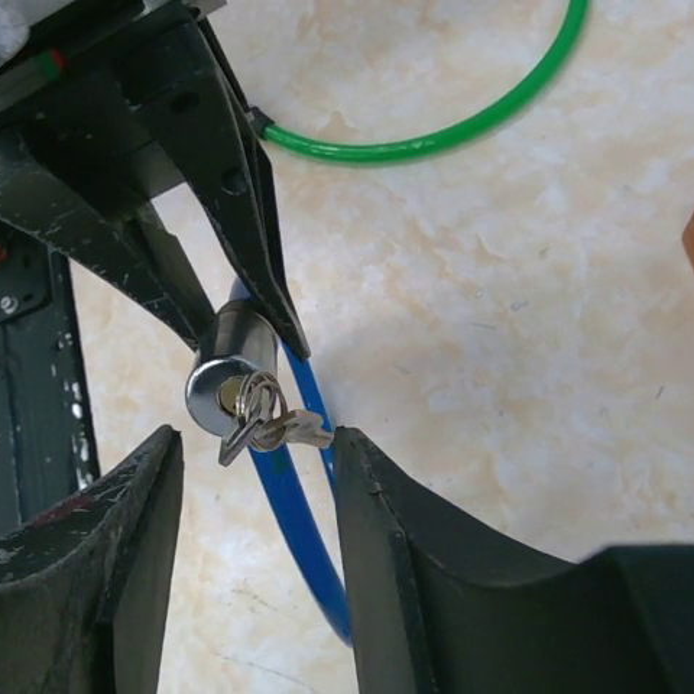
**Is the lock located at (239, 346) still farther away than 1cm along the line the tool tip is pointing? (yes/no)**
Yes

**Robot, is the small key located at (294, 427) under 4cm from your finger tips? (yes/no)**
Yes

